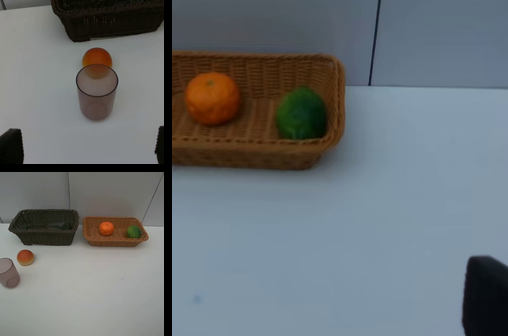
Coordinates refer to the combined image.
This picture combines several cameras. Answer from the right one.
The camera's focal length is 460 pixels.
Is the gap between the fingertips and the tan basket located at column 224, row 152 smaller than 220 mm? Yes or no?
No
